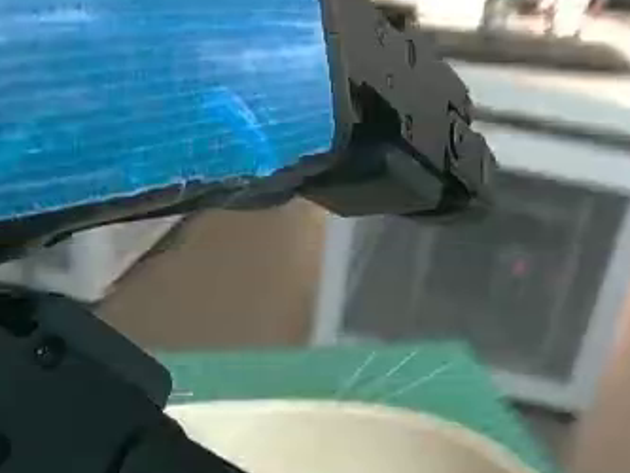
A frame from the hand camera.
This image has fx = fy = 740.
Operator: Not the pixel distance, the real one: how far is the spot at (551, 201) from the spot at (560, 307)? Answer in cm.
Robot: 23.8 cm
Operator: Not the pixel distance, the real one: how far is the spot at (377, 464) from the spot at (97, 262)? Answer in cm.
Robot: 160.0 cm
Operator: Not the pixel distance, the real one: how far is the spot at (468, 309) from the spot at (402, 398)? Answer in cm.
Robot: 131.2 cm
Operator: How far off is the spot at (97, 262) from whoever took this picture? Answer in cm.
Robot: 180.1 cm
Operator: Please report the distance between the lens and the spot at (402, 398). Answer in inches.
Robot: 15.5 in
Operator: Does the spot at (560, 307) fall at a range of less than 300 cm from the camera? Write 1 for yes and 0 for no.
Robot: 1
